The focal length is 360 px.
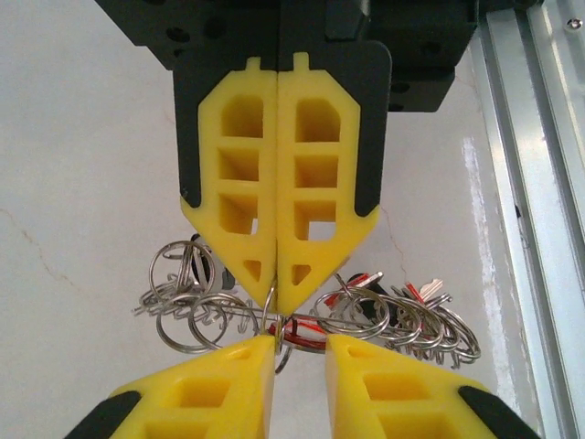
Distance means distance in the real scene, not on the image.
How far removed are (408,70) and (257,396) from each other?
10.6 centimetres

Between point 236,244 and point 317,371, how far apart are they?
184mm

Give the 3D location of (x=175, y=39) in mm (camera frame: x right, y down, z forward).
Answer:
(-34, -52, 104)

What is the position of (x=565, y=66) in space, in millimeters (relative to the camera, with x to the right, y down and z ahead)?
(206, -115, 269)

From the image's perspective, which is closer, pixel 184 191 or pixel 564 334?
pixel 184 191

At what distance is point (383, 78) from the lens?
3.19 inches

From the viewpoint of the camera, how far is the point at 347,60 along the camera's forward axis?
0.081 meters

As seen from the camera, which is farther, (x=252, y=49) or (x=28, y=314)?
(x=28, y=314)

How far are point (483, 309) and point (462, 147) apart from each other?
0.386 feet

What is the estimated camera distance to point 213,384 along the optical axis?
0.071 m

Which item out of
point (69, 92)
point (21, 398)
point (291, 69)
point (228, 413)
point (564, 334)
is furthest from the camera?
point (69, 92)

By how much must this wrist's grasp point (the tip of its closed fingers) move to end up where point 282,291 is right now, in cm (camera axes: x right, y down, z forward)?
(-0.4, -1.6, 0.0)

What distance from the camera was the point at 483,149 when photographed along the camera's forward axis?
26.5 cm

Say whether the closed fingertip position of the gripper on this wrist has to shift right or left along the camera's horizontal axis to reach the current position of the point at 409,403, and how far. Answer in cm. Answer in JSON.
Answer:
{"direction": "right", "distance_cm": 1.8}

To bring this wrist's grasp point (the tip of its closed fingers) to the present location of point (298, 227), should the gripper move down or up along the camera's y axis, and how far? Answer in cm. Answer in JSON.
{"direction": "up", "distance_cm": 3.3}

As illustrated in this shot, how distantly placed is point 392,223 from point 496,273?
0.076m

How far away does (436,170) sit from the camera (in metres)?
0.267

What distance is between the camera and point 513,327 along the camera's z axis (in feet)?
0.758

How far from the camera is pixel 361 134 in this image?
8.4cm

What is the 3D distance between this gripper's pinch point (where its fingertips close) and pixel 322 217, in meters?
0.036

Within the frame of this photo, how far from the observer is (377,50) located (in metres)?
0.081

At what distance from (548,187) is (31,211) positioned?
42.7cm

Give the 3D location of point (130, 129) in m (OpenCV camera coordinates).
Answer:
(-0.150, -0.083, 0.330)

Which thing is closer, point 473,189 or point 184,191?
point 184,191

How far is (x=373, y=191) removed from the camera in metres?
0.086

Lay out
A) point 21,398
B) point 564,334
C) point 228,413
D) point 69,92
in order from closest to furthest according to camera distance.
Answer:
point 228,413
point 564,334
point 21,398
point 69,92

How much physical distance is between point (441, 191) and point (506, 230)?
0.051 m
